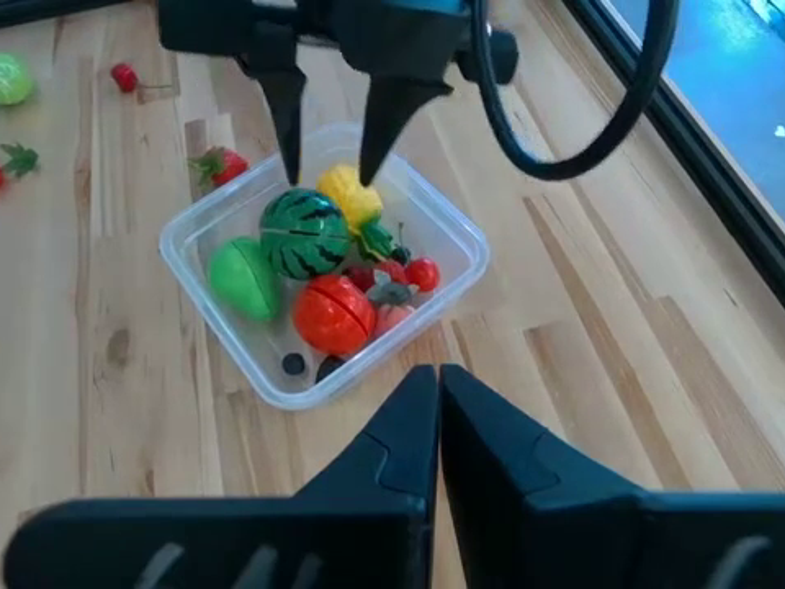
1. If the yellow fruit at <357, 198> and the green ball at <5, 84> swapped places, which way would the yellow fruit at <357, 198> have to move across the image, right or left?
left
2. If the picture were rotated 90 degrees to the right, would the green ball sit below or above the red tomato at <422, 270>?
above
